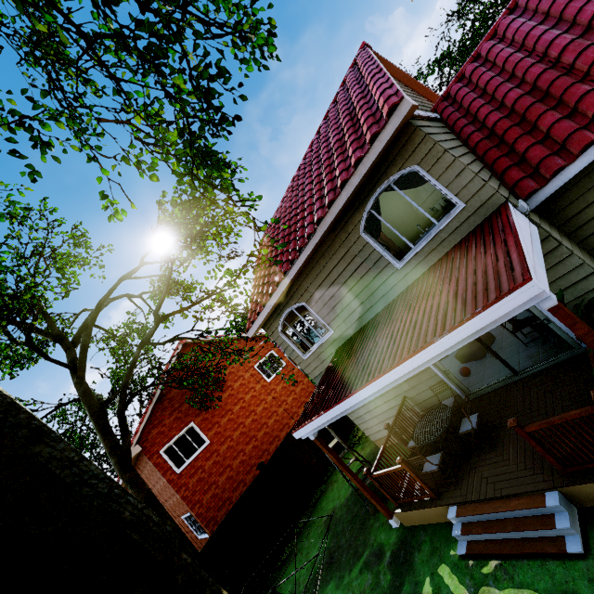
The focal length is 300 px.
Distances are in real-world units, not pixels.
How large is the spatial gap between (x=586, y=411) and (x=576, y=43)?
6.79 meters

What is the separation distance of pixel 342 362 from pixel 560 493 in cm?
460

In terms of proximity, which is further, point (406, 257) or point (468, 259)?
point (406, 257)

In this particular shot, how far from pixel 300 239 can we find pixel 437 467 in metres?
6.16

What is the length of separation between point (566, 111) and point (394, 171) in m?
3.18

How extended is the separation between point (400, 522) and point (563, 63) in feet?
33.9

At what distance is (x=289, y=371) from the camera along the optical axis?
67.1ft

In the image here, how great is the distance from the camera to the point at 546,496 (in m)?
4.41

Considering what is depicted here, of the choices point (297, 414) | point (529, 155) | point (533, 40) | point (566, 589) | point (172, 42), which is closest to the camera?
point (172, 42)

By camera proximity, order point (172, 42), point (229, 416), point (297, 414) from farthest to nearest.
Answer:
1. point (297, 414)
2. point (229, 416)
3. point (172, 42)

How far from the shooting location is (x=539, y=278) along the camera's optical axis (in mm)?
3514

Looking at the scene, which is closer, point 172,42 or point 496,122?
point 172,42

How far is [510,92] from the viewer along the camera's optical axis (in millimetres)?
6688

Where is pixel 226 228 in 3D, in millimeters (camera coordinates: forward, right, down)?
(11094, -2617, -2548)

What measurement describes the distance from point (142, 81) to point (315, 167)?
506 centimetres

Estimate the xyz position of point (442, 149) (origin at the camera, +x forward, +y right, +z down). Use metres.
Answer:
(5.88, 2.87, -2.91)

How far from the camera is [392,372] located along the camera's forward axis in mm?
4836

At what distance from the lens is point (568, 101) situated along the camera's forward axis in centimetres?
560

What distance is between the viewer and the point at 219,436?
15938mm

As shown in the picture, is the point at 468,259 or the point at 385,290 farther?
the point at 385,290

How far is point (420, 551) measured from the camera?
5840 millimetres

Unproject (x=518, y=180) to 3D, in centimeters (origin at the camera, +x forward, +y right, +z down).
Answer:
(609, 454, -239)

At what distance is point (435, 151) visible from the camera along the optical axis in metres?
5.95
